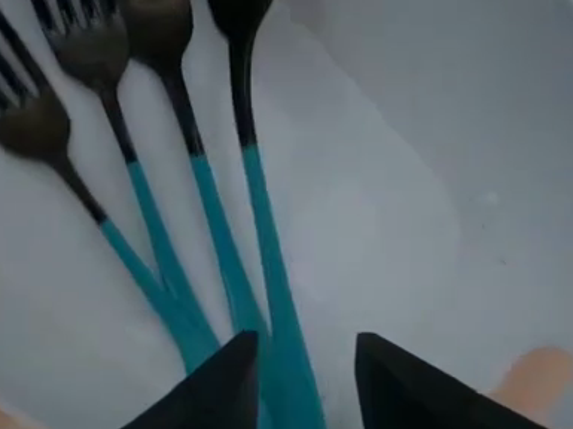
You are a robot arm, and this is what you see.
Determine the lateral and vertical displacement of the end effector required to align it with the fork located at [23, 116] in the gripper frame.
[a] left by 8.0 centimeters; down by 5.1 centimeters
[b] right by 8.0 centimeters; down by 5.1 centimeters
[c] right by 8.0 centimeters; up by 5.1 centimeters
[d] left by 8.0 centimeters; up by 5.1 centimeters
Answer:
[d]
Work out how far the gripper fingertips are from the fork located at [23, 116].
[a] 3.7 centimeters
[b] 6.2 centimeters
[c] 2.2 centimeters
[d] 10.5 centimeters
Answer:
[d]
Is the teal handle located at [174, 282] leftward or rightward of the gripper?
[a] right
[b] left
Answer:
[b]
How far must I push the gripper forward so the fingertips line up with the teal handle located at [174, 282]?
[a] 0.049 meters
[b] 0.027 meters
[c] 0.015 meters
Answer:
[a]
